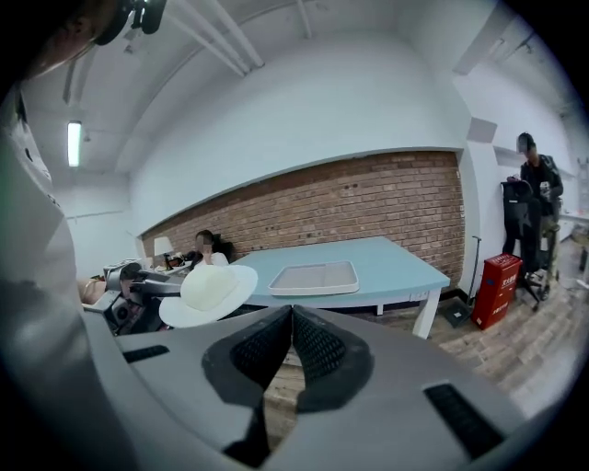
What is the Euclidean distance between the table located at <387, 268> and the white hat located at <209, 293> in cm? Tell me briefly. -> It's about 61.6 cm.
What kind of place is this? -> An indoor room or workspace
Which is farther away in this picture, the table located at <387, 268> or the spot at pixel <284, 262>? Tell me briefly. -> The spot at pixel <284, 262> is further.
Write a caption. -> A gripper faces a pale blue table with a tray on it, with people in the background.
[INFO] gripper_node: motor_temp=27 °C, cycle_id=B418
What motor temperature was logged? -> 27 °C
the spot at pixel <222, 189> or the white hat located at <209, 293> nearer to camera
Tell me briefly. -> Looks like the white hat located at <209, 293>.
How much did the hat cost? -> Can't tell from the photo
